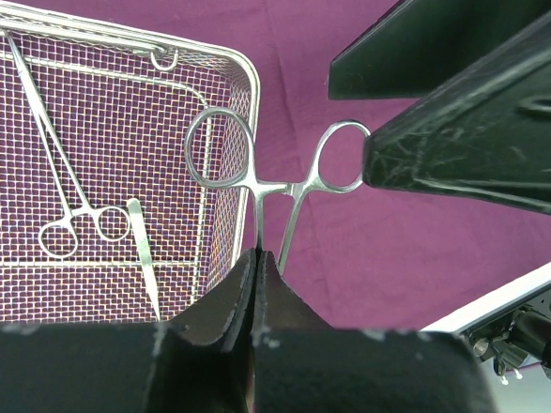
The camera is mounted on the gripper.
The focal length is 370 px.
Taking depth into account, pixel (x=196, y=2) and pixel (x=323, y=305) are 0.32m apart.
The z-distance from the camera to pixel (x=270, y=105) is 0.33m.
Of pixel (x=207, y=284) and pixel (x=99, y=201), the one farther from the camera is pixel (x=207, y=284).
The depth of pixel (x=323, y=305) minus the depth of pixel (x=196, y=2) comes out to 0.12m.
The real-world distance between pixel (x=270, y=105) and pixel (x=207, y=284) is approximately 0.18m.
The distance from the camera to pixel (x=44, y=206) is 0.29m.
As the crow flies, pixel (x=99, y=201) to pixel (x=167, y=157) is 0.07m.
